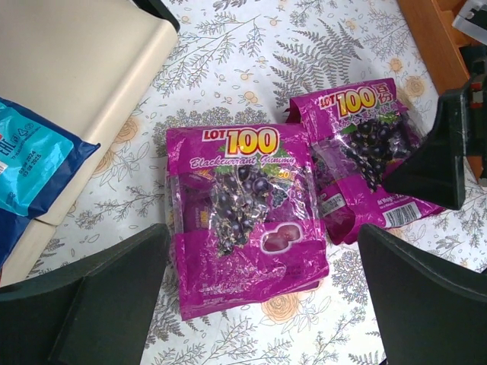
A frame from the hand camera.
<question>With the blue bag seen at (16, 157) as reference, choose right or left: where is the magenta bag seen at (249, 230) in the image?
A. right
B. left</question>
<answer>A</answer>
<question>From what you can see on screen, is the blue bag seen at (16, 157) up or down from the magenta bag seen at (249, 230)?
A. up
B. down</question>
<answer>A</answer>
